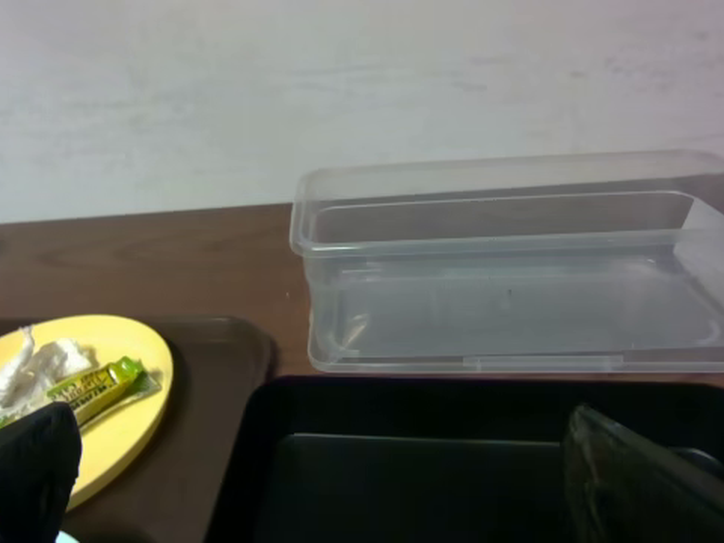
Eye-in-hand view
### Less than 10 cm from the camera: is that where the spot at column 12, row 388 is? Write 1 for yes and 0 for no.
0

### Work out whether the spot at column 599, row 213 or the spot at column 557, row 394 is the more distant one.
spot at column 599, row 213

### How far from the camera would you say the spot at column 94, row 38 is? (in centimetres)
50.5

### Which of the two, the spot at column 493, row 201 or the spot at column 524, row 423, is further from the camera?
spot at column 493, row 201

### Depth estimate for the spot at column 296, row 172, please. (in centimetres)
59.8

